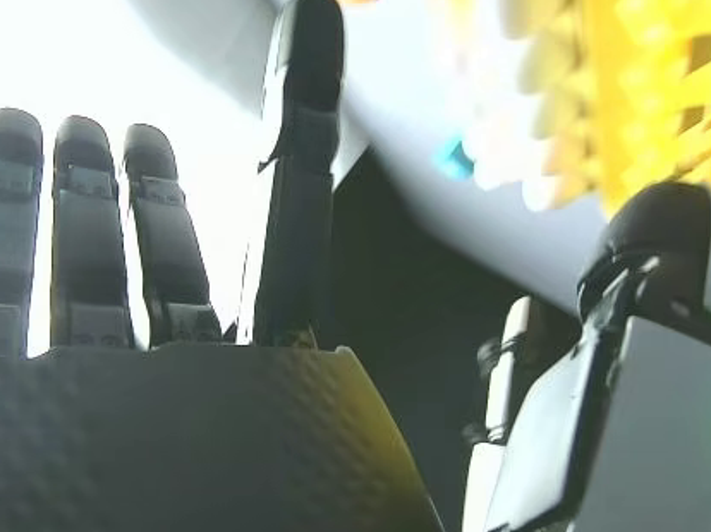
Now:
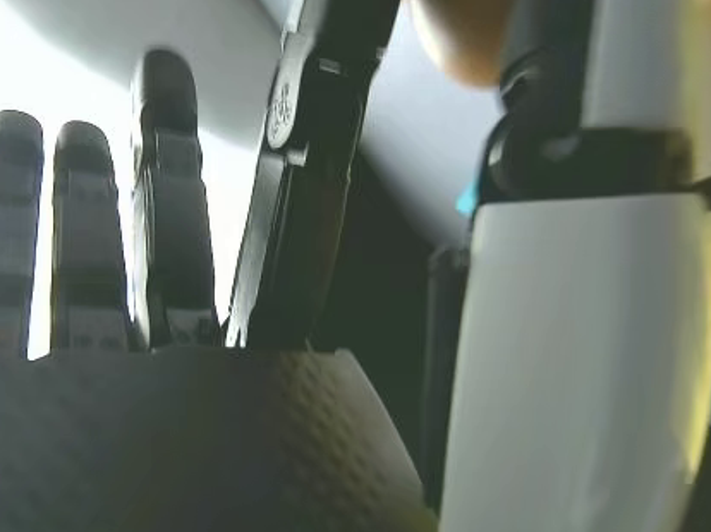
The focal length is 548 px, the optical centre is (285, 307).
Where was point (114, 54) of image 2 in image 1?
[199, 55]
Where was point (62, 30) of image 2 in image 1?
[169, 36]
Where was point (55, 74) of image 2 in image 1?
[161, 66]
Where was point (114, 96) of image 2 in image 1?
[196, 85]
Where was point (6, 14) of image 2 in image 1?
[136, 23]
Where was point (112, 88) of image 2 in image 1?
[196, 79]
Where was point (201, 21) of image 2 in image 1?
[256, 39]
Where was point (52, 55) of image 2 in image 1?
[160, 53]
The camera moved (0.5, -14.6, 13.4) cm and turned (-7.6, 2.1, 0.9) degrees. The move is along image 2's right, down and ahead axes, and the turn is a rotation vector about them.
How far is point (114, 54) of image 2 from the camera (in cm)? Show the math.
In image 1: (199, 55)
Lens distortion: small
Corrected for the turn = (199, 55) rotated by (7.6, -2.1, -0.9) degrees = (166, -40)
Shift in y = -40 - 54 = -94 px
Pixels from centre = -40 - 307 = -347 px
Depth = (focal length * move down - pixels from centre * move ahead) / shift = (548 * (-14.6) - (-347) * 13.4) / (-94) = (-8000.8 - (-4649.8)) / (-94) = -3351 / (-94) = 35.6 cm
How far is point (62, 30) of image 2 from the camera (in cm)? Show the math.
In image 1: (169, 36)
Lens distortion: too large to triangulate
Depth by eye ≈ 32.4 cm
